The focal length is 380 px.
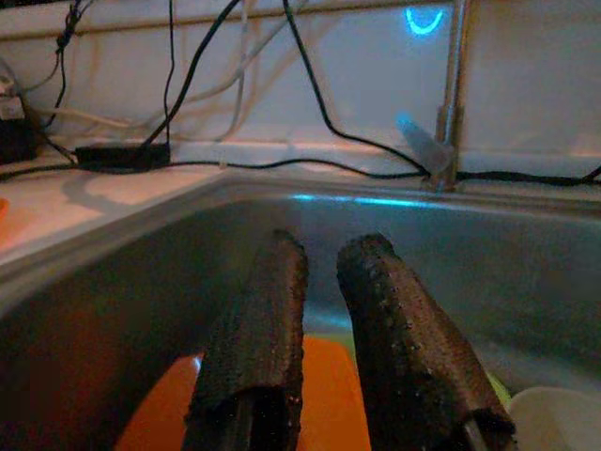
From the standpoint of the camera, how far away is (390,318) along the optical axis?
6.8 centimetres

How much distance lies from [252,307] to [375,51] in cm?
43.3

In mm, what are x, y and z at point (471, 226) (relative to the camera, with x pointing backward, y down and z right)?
(-372, 6, 172)

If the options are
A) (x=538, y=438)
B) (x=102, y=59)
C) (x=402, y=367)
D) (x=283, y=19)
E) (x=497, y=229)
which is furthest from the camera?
(x=102, y=59)

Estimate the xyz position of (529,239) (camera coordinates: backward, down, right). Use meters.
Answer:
(-0.353, 0.018, 0.218)

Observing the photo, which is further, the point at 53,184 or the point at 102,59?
the point at 102,59

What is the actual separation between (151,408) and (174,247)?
5.39 inches

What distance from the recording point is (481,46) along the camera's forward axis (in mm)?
399

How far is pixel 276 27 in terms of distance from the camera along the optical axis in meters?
0.45

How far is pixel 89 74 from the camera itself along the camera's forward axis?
0.59 m

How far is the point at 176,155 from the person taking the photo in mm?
576

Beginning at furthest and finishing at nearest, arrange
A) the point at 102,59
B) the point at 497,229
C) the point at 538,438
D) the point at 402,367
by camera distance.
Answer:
1. the point at 102,59
2. the point at 497,229
3. the point at 538,438
4. the point at 402,367

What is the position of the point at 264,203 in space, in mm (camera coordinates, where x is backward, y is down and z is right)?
(-425, -20, -40)

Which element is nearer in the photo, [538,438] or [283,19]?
[538,438]

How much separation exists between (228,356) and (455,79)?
15.59 inches

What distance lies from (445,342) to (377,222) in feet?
1.14

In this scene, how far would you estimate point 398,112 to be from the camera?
448mm

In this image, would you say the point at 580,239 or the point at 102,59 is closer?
the point at 580,239

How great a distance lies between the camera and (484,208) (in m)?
0.37

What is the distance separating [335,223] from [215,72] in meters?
0.27

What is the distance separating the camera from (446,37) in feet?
1.32

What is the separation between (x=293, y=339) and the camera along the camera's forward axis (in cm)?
6.3

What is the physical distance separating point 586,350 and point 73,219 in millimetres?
498
